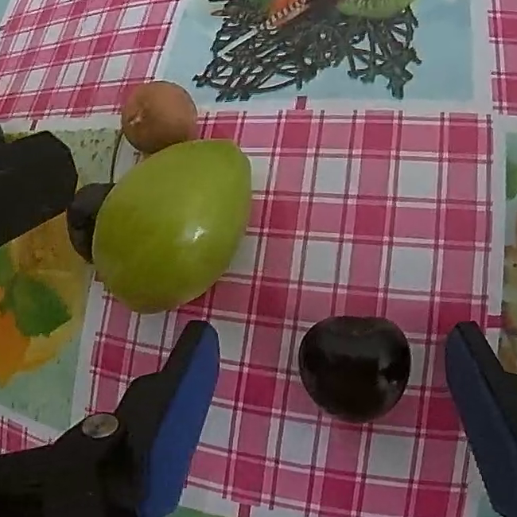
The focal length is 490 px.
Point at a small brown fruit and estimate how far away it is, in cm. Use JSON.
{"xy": [160, 114], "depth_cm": 14.8}
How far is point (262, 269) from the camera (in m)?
0.147
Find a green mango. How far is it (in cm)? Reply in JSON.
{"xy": [172, 221], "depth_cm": 12.2}
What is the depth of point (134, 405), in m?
0.080
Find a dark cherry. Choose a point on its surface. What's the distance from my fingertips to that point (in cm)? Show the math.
Where the fingertips would meet: at (331, 340), depth ~ 12.9 cm
Dark cherry: at (354, 361), depth ~ 11.2 cm
Ahead = object depth - fingertip depth = 11.2 - 12.9 = -1.7 cm
Right of the fingertips ~ 0.5 cm
Down from the fingertips ~ 0.1 cm
Straight-line distance = sqrt(ahead**2 + right**2 + down**2) = sqrt((-1.7)**2 + 0.5**2 + 0.1**2) = 1.8 cm
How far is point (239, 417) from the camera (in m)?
0.134
